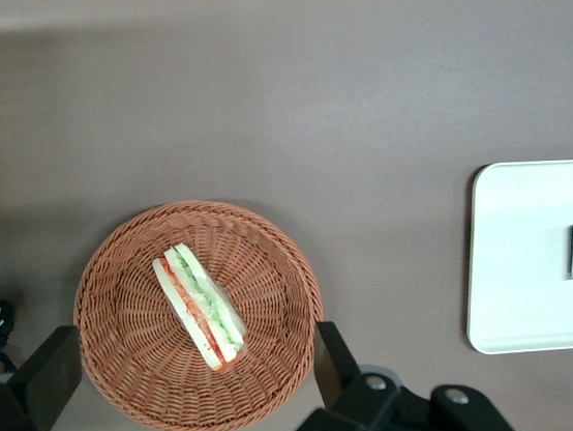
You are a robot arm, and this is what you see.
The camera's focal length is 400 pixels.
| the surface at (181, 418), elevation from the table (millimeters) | 41 |
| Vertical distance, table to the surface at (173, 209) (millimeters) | 57 |
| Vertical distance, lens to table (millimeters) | 506 |
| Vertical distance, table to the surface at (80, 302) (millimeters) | 54 |
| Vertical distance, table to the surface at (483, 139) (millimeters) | 0 |
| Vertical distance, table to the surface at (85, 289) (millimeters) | 57 |
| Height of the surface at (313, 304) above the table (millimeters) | 57 |
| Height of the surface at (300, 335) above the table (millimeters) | 38 |
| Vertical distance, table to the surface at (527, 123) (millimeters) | 0 |
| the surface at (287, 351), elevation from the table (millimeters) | 30 |
